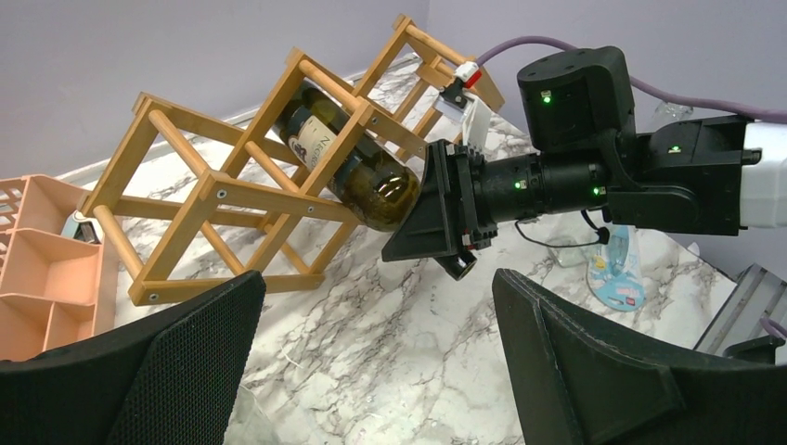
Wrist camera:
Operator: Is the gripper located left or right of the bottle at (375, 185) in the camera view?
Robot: right
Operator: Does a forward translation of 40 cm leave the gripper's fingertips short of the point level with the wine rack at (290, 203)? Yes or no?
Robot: no
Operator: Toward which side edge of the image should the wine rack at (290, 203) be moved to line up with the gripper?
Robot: right
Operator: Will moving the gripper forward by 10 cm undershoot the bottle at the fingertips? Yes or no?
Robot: yes
